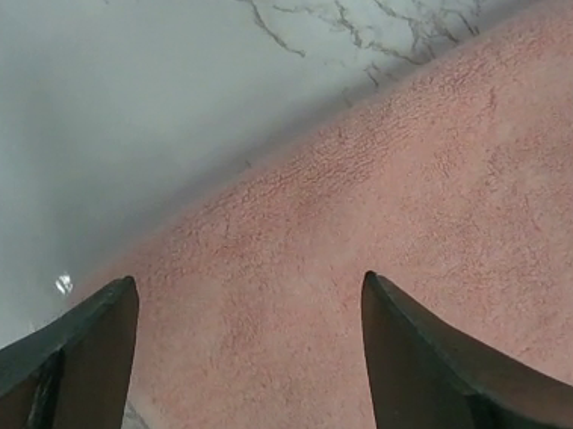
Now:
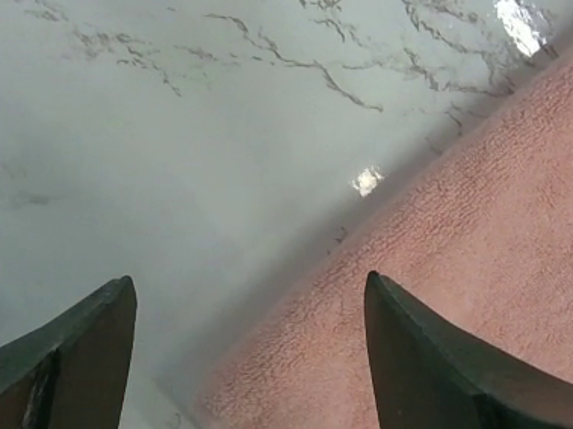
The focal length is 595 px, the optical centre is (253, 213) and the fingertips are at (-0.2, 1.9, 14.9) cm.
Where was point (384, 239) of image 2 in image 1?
[278, 173]
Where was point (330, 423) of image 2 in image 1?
[199, 341]
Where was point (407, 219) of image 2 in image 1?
[304, 159]
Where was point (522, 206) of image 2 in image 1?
[417, 168]
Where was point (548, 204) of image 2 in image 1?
[443, 172]
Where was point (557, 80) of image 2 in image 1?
[469, 55]
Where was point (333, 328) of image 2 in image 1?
[215, 250]
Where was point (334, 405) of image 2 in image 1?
[206, 325]
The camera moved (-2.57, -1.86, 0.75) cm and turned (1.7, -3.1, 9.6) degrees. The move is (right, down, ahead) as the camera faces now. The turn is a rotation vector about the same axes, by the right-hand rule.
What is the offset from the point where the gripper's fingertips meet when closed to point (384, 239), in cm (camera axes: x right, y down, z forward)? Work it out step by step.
In image 1: (278, 173)
Lens distortion: small
Without the rotation = (278, 173) rotated by (-1.7, 3.1, -9.6) degrees = (305, 184)
Shift in x = 305 - 384 = -79 px
Pixels from centre = 305 - 253 = 52 px
Depth = (focal length × move right - pixels from centre × move ahead) / shift = (595 × (-2.57) - 52 × 0.75) / (-79) = (-1529.15 - 39) / (-79) = -1568.15 / (-79) = 19.9 cm
Right of the camera = (x - centre x) × depth / focal length = (384 - 253) × 19.9 / 595 = 4.4 cm
Down from the camera = (y - centre y) × depth / focal length = (239 - 213) × 19.9 / 595 = 0.9 cm
Offset = (right, down, depth) - fingertips = (4.4, 0.9, 19.9) - (-0.2, 1.9, 14.9) = (4.6, -1.0, 5.0) cm
Between the fingers? no
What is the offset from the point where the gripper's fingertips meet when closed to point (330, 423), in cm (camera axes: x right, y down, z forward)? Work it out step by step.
In image 1: (199, 341)
Lens distortion: small
Without the rotation = (199, 341) rotated by (-1.7, 3.1, -9.6) degrees = (255, 364)
Shift in x = 255 - 330 = -75 px
Pixels from centre = 255 - 253 = 2 px
Depth = (focal length × move right - pixels from centre × move ahead) / shift = (595 × (-2.57) - 2 × 0.75) / (-75) = (-1529.15 - 1.5) / (-75) = -1530.65 / (-75) = 20.4 cm
Right of the camera = (x - centre x) × depth / focal length = (330 - 253) × 20.4 / 595 = 2.6 cm
Down from the camera = (y - centre y) × depth / focal length = (423 - 213) × 20.4 / 595 = 7.2 cm
Offset = (right, down, depth) - fingertips = (2.6, 7.2, 20.4) - (-0.2, 1.9, 14.9) = (2.8, 5.3, 5.5) cm
Between the fingers? no
